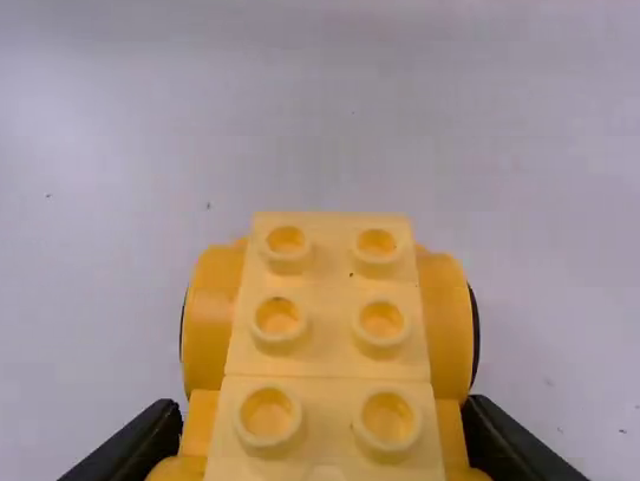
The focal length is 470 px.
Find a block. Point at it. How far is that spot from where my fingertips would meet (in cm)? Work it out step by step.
Where the fingertips would meet: pixel (326, 424), depth ~ 9.5 cm
Block: pixel (317, 455), depth ~ 6.0 cm
Ahead = object depth - fingertip depth = 6.0 - 9.5 = -3.5 cm
Right of the fingertips ~ -0.1 cm
Down from the fingertips ~ -0.9 cm
Distance = sqrt(ahead**2 + right**2 + down**2) = sqrt((-3.5)**2 + (-0.1)**2 + (-0.9)**2) = 3.6 cm
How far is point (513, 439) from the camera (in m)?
0.072
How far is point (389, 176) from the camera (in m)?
0.157
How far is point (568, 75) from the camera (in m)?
0.203
